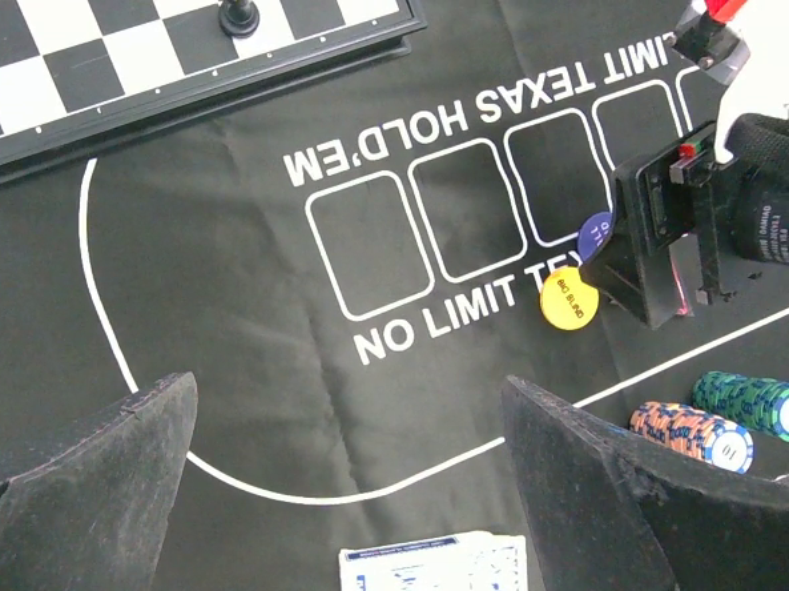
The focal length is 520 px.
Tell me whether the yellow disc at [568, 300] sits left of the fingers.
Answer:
No
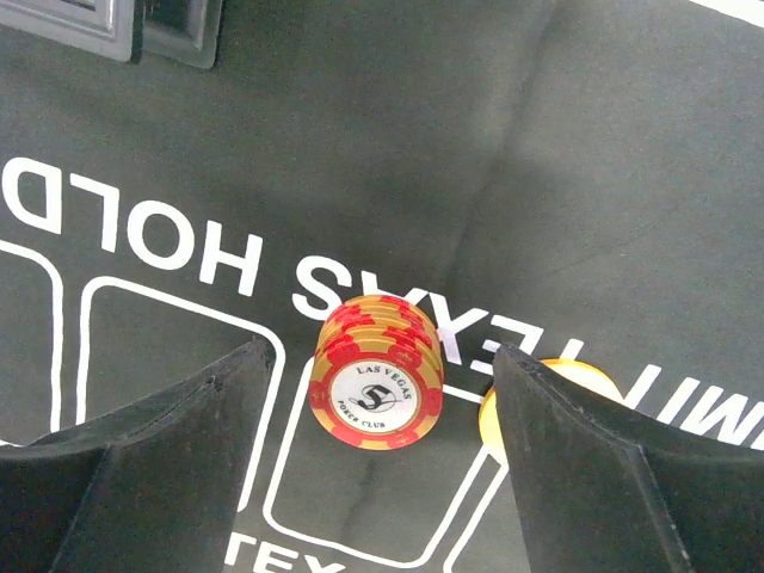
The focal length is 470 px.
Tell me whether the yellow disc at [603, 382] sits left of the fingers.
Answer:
No
